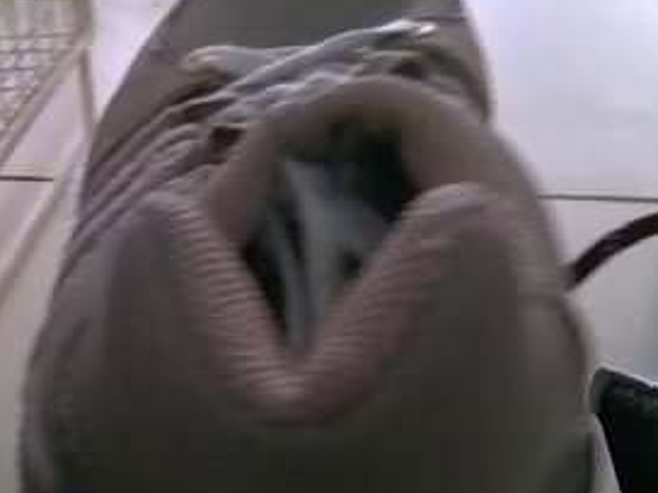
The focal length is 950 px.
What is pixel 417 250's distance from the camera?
8.1cm

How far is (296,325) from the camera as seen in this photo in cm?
8.3

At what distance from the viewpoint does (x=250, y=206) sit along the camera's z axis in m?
0.090

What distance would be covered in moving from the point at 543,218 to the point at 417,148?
0.044 ft

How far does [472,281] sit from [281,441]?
0.020m

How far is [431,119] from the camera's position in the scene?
0.095 meters

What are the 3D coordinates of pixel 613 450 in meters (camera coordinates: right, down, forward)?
(0.027, 0.020, 0.096)

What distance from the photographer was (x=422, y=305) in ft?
0.250

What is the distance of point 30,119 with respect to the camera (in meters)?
0.271

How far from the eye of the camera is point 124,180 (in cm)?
12.3

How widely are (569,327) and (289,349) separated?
26 mm

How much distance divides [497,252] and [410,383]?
0.048 feet

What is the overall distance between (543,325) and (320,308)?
0.061 feet

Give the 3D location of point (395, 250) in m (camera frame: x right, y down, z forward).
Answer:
(0.005, 0.000, 0.082)

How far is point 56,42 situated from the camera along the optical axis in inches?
12.02

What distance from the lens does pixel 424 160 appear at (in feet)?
0.306

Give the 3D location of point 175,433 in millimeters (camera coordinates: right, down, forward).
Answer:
(-12, 15, 74)
